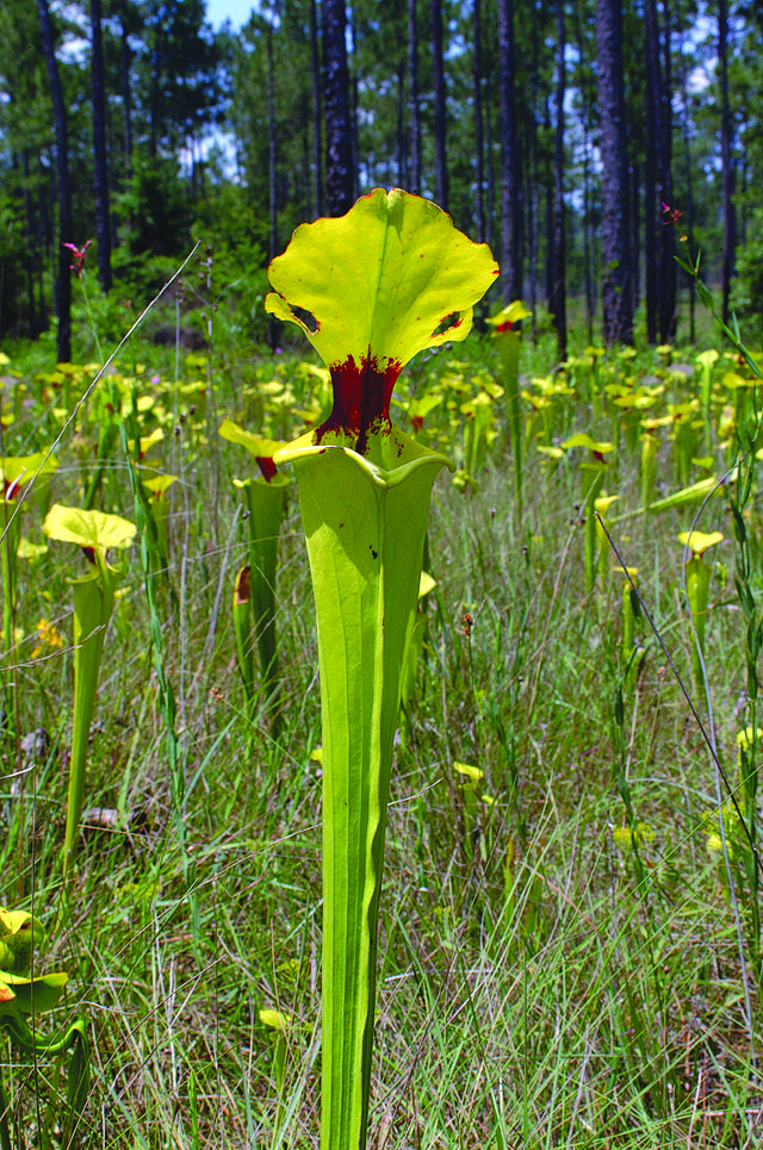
would the pitcher plant hood at (377,303) be more than 200 millimetres across
=> no
Please tell me how long the pitcher plant hood at (377,303) is. No need to be exact. Say it as you would aloud.
=> one hundred seventy millimetres
Need the farther of the pitcher plant tube at (86,635) and the pitcher plant hood at (377,303) from the camera.
=> the pitcher plant tube
